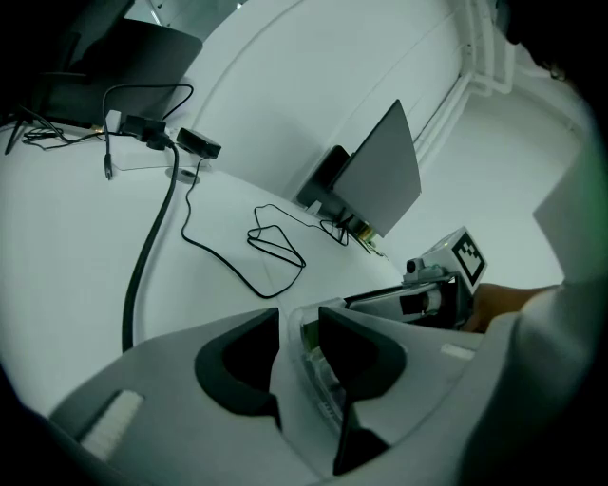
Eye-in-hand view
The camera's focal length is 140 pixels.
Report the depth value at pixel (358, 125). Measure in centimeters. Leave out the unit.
50.0
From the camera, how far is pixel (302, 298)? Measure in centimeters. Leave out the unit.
17.0
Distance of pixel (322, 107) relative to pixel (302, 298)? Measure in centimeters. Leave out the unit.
58.7
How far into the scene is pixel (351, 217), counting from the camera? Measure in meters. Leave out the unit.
0.633
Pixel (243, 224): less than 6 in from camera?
No
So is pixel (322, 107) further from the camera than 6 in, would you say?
Yes
